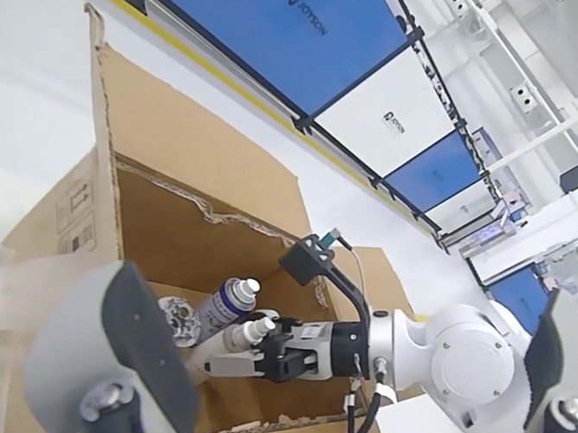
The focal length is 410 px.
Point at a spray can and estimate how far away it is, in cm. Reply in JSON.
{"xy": [237, 296], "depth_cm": 45.3}
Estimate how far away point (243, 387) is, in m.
0.541
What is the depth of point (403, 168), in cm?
422.6
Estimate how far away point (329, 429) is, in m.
0.389
